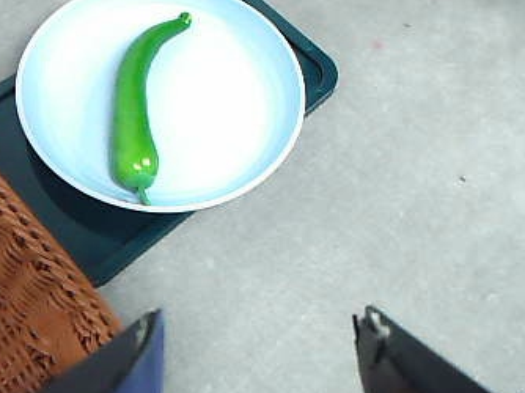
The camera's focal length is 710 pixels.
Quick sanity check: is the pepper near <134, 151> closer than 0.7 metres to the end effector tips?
yes
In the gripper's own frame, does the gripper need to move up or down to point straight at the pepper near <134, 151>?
down
